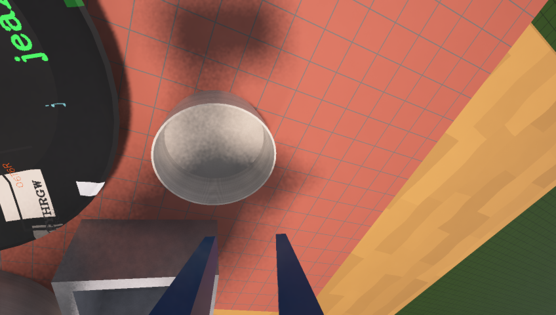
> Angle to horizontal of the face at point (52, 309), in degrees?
~68°
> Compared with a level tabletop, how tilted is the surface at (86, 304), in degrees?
~90°
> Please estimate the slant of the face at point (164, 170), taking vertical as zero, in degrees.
~6°
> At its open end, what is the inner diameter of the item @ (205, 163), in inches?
~2.5 inches
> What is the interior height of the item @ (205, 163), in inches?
~0.8 inches
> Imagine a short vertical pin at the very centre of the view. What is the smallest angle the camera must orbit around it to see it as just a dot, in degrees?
~36°
